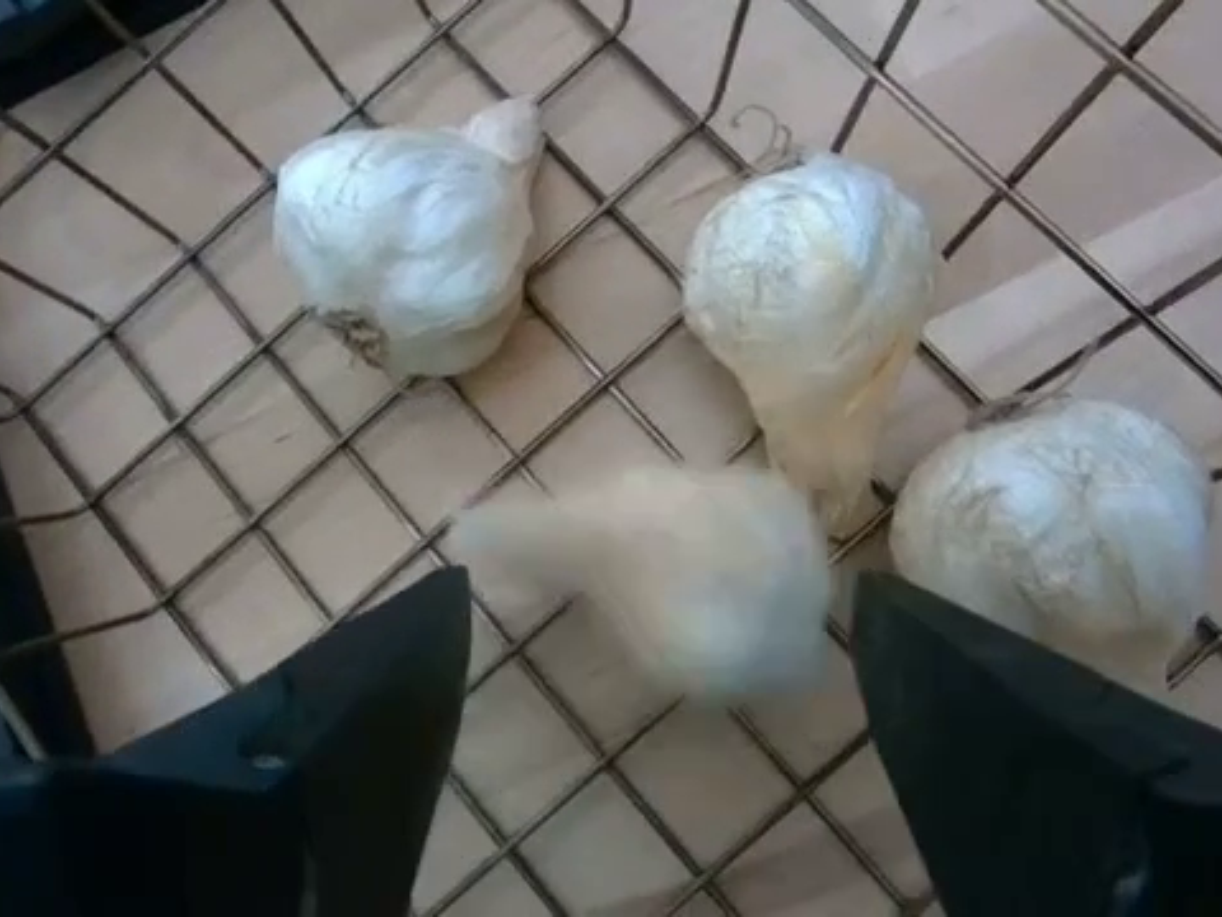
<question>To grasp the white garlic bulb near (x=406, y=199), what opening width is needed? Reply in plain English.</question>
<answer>Approximately 1.8 in.</answer>
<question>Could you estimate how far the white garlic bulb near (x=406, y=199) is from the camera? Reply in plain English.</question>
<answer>5.6 in, roughly.</answer>
